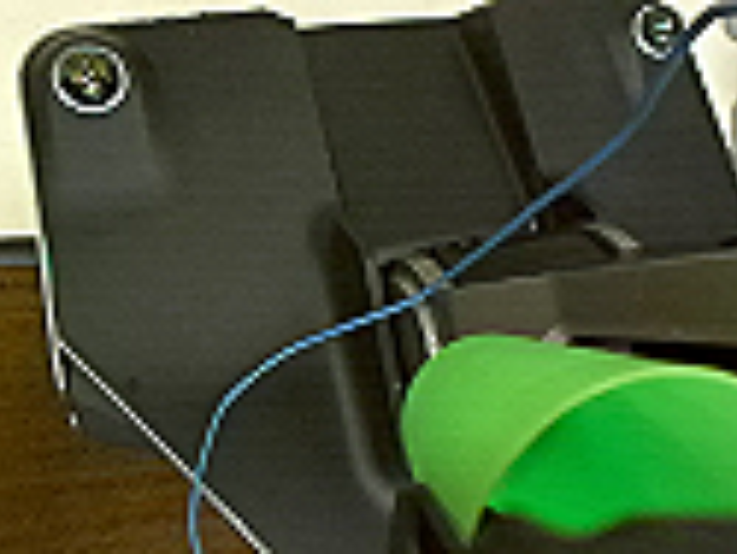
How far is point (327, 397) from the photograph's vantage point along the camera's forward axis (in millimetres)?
383

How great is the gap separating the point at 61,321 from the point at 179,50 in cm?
23.1

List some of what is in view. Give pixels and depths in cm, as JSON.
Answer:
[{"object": "green bowl", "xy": [610, 433], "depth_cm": 18.1}]

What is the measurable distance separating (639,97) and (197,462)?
1.737ft

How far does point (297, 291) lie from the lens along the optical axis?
15.78 inches

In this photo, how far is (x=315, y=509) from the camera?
36.4cm

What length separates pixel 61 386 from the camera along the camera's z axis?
362 millimetres

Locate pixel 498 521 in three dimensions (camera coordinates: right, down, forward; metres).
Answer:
(0.021, 0.039, 0.087)

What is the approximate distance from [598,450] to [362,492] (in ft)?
0.735

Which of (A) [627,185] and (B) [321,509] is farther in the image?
(A) [627,185]

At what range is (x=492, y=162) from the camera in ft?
1.689

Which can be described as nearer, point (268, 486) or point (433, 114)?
point (268, 486)

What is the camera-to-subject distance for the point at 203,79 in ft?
1.385

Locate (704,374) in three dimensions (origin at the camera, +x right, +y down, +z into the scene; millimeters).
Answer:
(79, 23, 131)

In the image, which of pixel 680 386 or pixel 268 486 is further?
pixel 268 486

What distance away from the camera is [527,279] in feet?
0.925

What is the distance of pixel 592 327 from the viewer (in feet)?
0.823

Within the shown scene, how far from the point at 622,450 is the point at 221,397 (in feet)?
0.893
